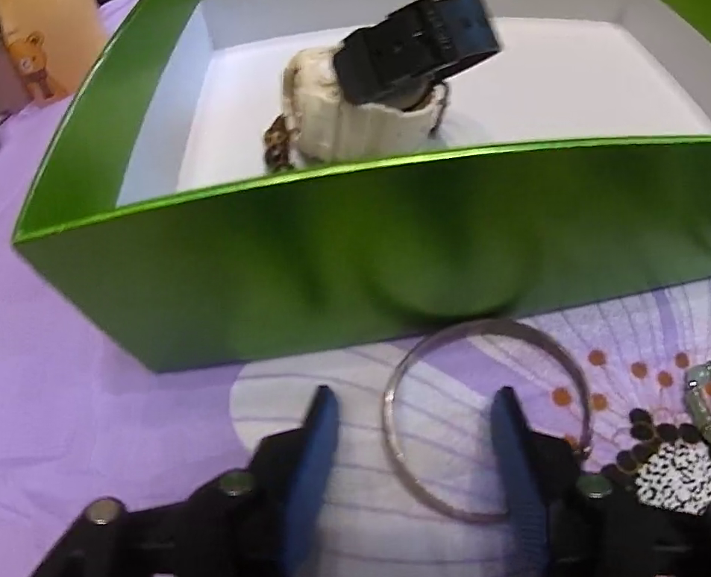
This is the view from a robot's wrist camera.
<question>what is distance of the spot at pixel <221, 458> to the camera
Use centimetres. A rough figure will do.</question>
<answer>13 cm</answer>
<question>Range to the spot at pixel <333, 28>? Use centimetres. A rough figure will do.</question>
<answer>24 cm</answer>
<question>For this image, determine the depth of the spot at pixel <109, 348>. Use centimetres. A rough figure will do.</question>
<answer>15 cm</answer>
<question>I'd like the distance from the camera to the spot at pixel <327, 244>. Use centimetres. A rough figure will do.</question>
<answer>9 cm</answer>
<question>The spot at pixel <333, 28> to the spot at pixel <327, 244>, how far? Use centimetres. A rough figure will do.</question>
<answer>21 cm</answer>
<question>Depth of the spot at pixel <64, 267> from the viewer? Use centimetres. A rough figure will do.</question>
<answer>9 cm</answer>
